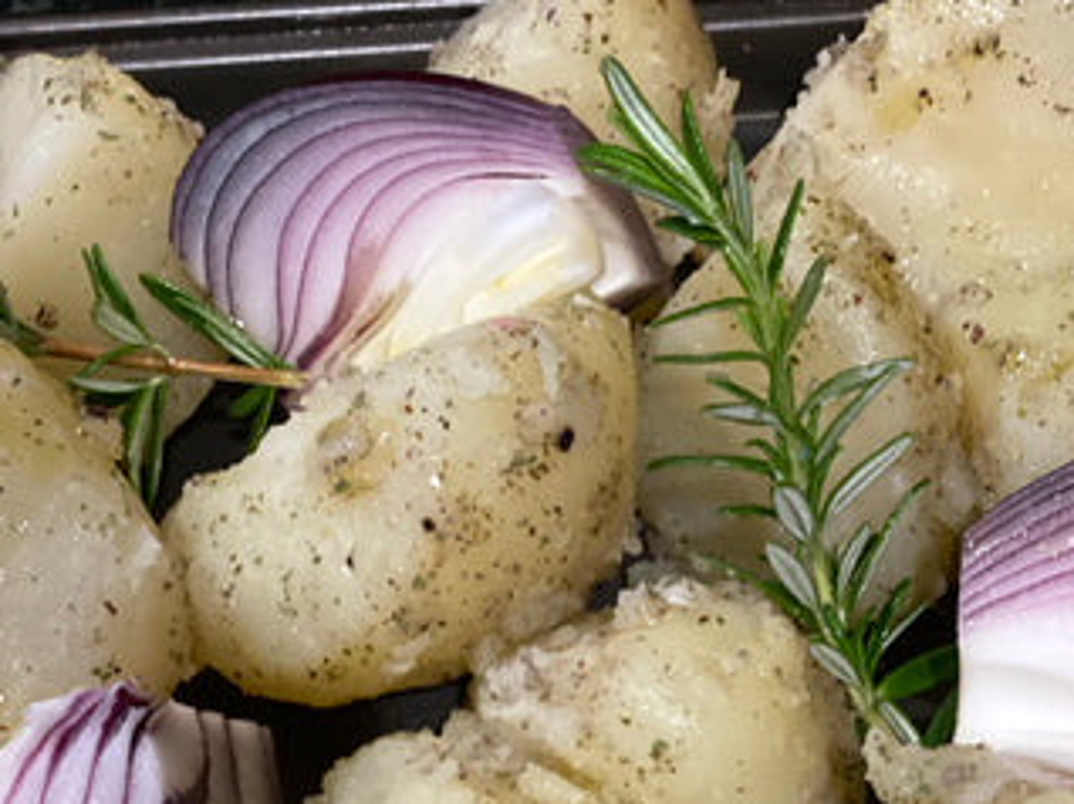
Q: The red onion slice at (400, 214) is how far from the rosemary stem at (177, 366)?
A: I'd say 3.6 centimeters.
Q: I'm curious how wide the rosemary stem at (177, 366) is.
A: Close to 0.3 centimeters.
Q: What width must the gripper clear to close on the red onion slice at (400, 214)?
A: Approximately 3.6 centimeters.
Q: Compute the real length of the red onion slice at (400, 214).
A: About 6.3 centimeters.
